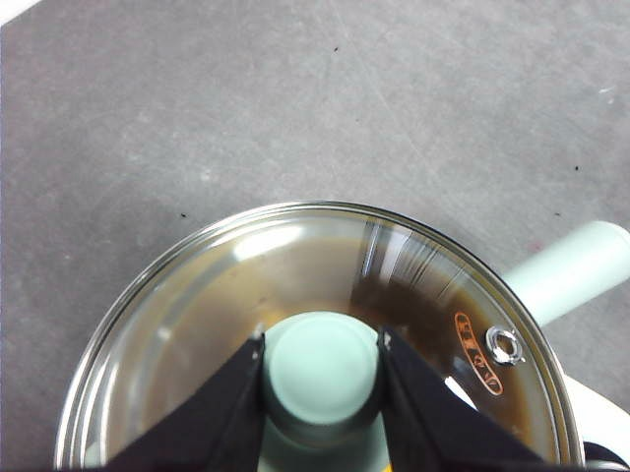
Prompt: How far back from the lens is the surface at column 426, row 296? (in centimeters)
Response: About 16.6 cm.

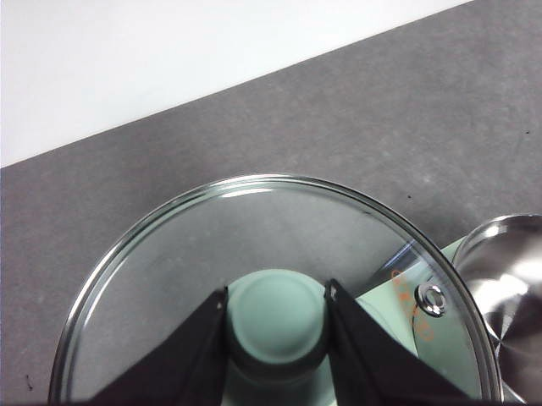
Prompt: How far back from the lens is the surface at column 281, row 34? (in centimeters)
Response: About 56.0 cm.

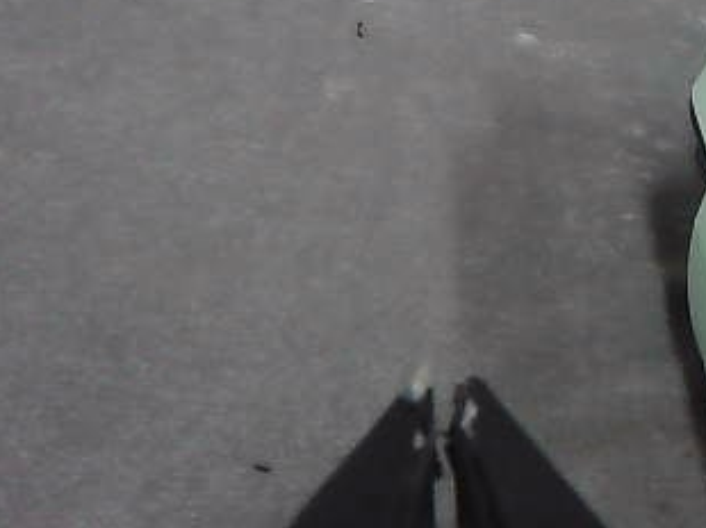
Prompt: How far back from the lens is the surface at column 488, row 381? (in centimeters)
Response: About 29.1 cm.

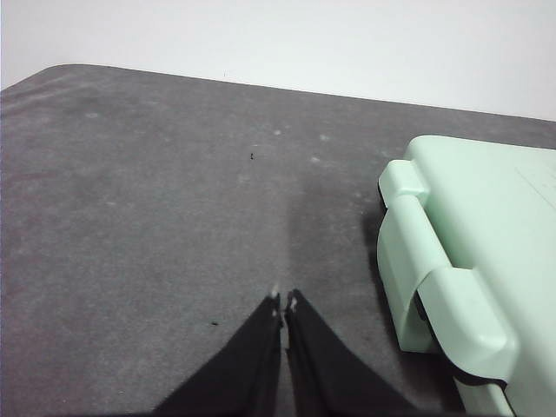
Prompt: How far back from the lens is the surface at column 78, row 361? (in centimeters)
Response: About 22.3 cm.

